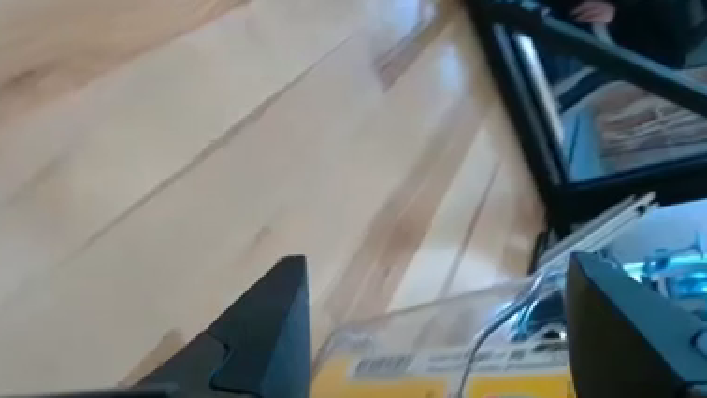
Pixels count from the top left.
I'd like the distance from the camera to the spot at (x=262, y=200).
Close to 0.281 m.

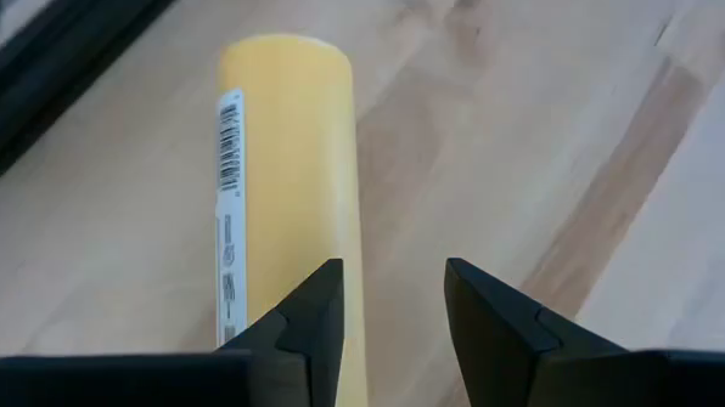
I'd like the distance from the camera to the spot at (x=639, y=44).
Close to 0.204 m.

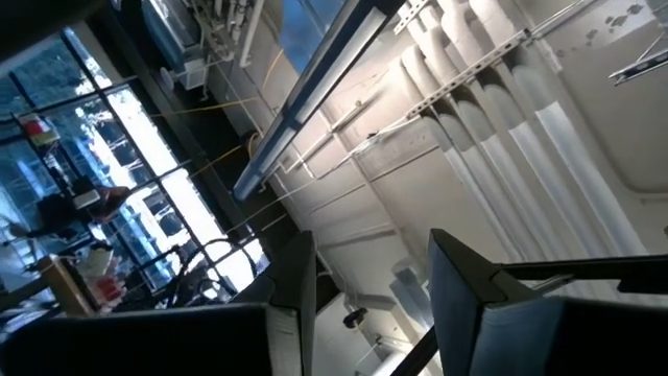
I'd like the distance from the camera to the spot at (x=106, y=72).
Close to 4.142 m.

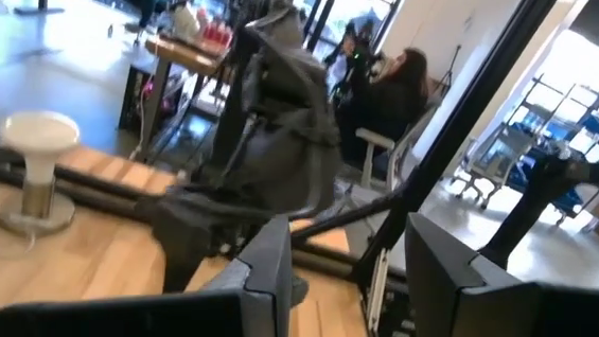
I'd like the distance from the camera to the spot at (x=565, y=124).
Close to 4.129 m.

